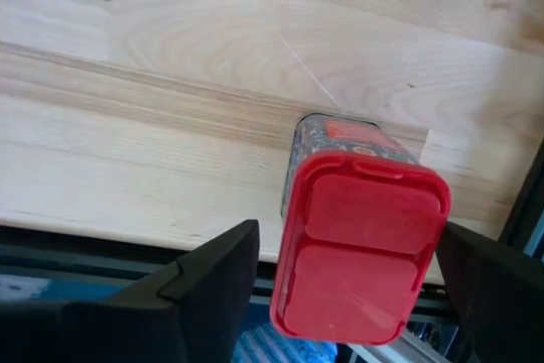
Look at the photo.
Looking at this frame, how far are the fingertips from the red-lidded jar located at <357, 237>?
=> It measures 1.2 cm.
